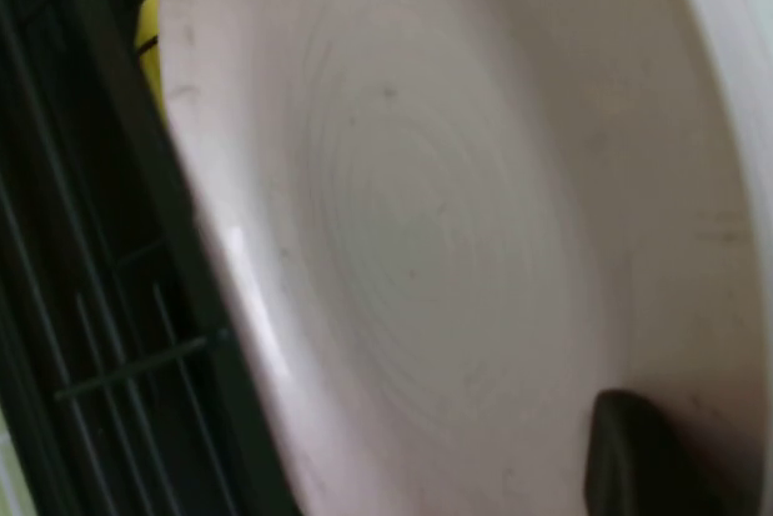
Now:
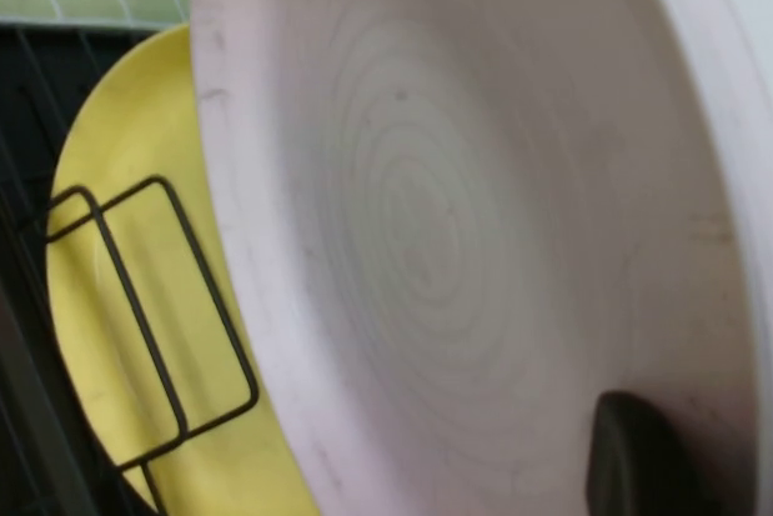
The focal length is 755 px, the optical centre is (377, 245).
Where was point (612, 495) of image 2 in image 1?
on the gripper
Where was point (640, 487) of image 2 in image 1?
on the gripper
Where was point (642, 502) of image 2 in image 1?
on the gripper
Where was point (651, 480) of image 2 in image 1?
on the gripper
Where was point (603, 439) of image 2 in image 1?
on the gripper
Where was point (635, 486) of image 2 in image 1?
on the gripper
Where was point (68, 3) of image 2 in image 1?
out of view
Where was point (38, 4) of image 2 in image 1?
out of view
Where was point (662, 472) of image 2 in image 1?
on the gripper
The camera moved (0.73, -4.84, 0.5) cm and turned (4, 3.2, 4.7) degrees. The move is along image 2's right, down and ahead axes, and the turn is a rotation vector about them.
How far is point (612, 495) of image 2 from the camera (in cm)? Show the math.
Match in image 1: it moves with the camera, so can't triangulate
Depth ≈ 10.2 cm
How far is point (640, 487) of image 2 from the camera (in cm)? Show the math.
Match in image 1: it moves with the camera, so can't triangulate
Depth ≈ 8.7 cm
